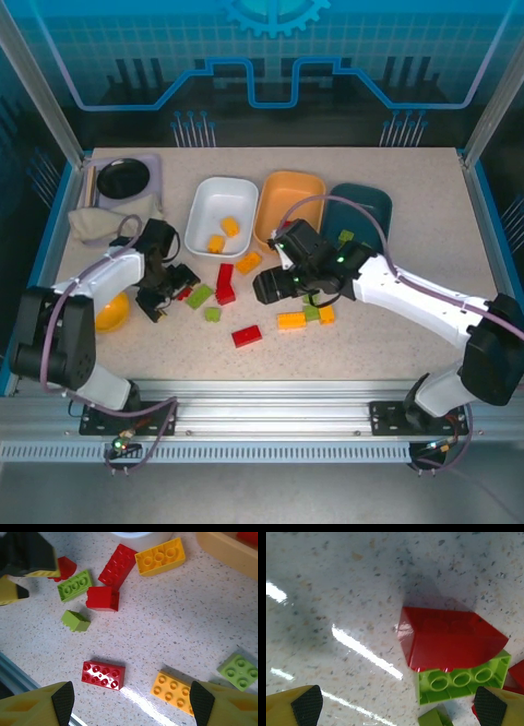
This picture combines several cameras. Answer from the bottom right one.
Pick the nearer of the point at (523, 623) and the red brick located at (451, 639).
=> The red brick located at (451, 639).
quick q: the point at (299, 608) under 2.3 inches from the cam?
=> No.
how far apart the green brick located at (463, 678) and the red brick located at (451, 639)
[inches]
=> Approximately 2.3 inches.
